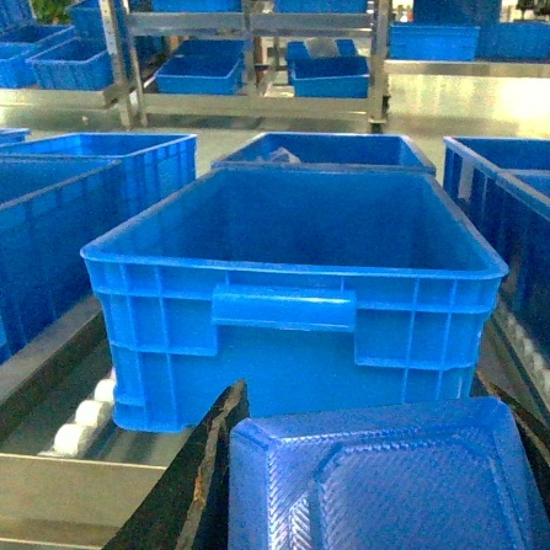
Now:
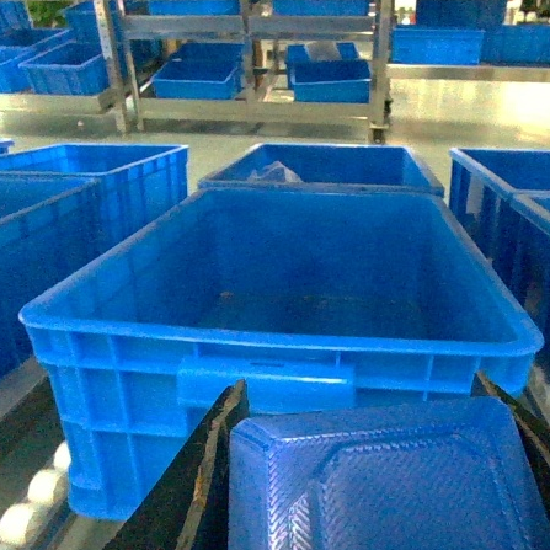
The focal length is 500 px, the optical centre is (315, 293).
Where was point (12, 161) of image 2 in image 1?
[33, 148]
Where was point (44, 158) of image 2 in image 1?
[61, 145]
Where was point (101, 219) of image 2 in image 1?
[121, 198]
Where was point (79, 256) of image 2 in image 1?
[103, 229]
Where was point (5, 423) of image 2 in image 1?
[51, 363]
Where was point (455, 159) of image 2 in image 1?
[449, 146]
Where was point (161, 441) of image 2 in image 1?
[195, 360]
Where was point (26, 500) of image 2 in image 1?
[74, 422]
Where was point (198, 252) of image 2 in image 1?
[213, 224]
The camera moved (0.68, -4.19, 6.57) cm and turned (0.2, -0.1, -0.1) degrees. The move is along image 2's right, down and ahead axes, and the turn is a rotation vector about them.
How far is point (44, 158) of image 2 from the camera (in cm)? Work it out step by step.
Same point in image 1: (61, 145)
Lens distortion: small
With the camera's turn undone = (61, 145) rotated by (-0.2, 0.1, 0.1) degrees = (63, 147)
Parallax in x = 63 - 44 = 19 px
Pixels from centre = 63 - 315 = -252 px
Depth = (focal length × move right - pixels from centre × move ahead) / parallax = (500 × 0.68 - (-252) × 6.57) / 19 = (340 - (-1655.64)) / 19 = 1995.64 / 19 = 105.0 cm
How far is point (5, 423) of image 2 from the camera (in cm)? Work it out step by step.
Same point in image 1: (51, 363)
Lens distortion: small
With the camera's turn undone = (51, 363) rotated by (-0.2, 0.1, 0.1) degrees = (52, 364)
Parallax in y = 364 - 423 = -59 px
Pixels from centre = 364 - 293 = 71 px
Depth = (focal length × move down - pixels from centre × move ahead) / parallax = (500 × (-4.19) - 71 × 6.57) / (-59) = (-2095 - 466.47) / (-59) = -2561.47 / (-59) = 43.4 cm
